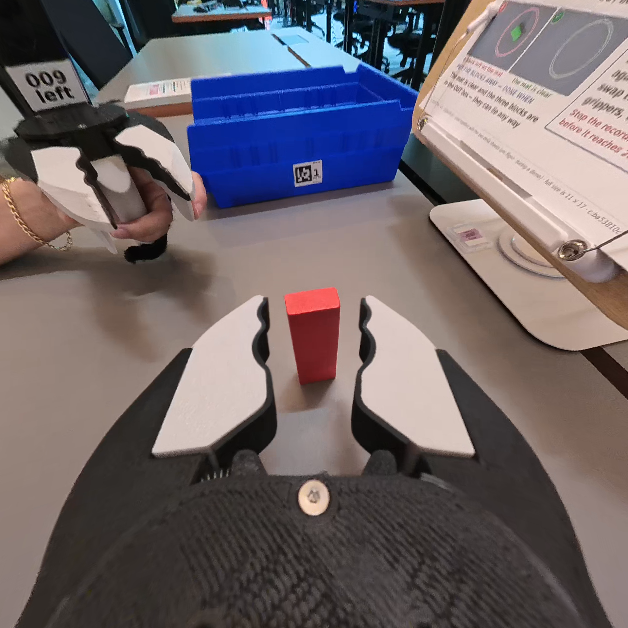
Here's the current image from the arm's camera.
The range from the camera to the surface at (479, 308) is 25.0 centimeters.
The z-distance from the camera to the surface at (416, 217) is 34.4 centimeters.
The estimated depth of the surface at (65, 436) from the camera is 19.0 centimeters.
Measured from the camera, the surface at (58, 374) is 22.0 centimeters away.
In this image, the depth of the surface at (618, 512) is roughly 15.5 centimeters.
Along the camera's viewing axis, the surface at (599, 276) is 14.1 centimeters out.
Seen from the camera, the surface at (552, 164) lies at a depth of 16.4 centimeters.
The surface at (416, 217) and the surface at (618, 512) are 31.1 centimeters apart.
